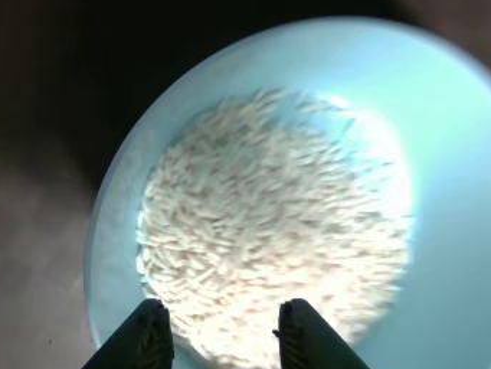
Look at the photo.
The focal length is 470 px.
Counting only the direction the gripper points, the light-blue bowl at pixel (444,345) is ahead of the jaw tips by 3.7 centimetres.
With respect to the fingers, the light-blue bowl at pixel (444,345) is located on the right.
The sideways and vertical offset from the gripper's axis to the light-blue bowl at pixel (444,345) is 7.3 centimetres to the right and 4.6 centimetres down.
